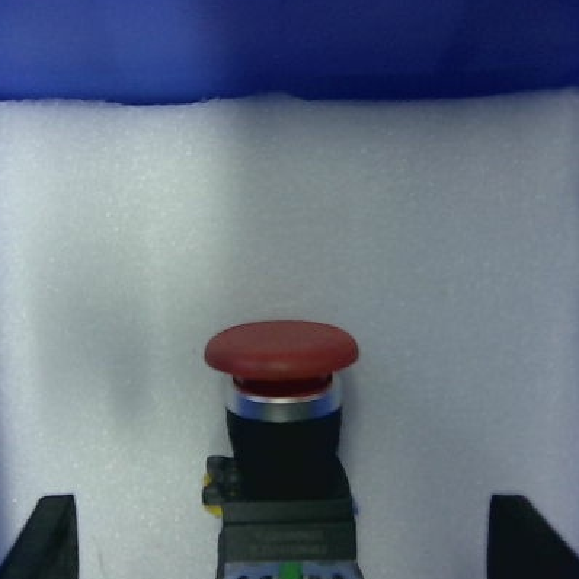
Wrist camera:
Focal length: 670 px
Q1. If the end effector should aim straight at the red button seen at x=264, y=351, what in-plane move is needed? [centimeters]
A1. 0.6 cm left, 3.7 cm up

